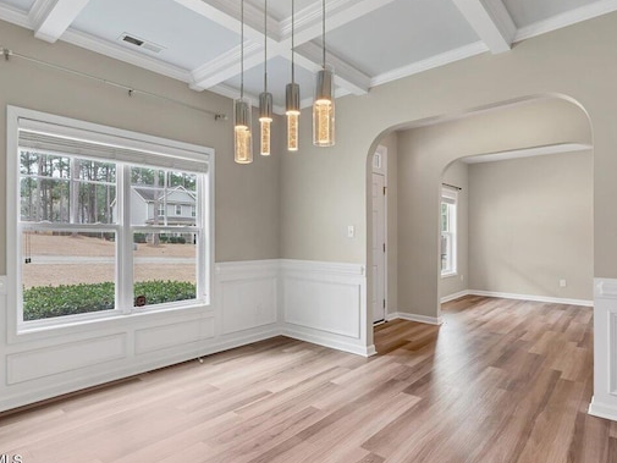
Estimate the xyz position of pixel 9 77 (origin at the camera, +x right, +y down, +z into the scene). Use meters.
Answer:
(-2.23, -1.15, 2.75)

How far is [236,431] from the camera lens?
2.50m

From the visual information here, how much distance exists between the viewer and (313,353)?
4127 mm

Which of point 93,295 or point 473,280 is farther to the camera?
point 473,280

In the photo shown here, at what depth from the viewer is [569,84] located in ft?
9.42

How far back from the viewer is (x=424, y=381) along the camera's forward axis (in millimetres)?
3375

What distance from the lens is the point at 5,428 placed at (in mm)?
2509

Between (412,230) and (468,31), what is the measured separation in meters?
3.17

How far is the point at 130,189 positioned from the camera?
353cm

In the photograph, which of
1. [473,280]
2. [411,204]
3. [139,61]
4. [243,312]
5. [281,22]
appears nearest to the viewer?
[281,22]

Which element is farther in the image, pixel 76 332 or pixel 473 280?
pixel 473 280

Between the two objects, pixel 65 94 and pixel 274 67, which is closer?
pixel 65 94

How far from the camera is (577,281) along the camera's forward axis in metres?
6.82

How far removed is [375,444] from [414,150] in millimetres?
4361

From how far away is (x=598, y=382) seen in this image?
2.79 meters

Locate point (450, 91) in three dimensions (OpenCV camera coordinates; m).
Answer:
(1.29, -1.28, 3.45)

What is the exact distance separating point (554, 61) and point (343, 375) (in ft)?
10.2

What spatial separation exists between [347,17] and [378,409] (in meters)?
2.85

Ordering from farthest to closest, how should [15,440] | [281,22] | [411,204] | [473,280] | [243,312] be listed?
1. [473,280]
2. [411,204]
3. [243,312]
4. [281,22]
5. [15,440]

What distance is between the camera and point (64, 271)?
10.4 ft

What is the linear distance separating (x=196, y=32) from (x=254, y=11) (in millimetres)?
607

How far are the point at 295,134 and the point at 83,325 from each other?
250cm

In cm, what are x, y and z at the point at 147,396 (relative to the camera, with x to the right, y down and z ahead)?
(-128, 131, 302)
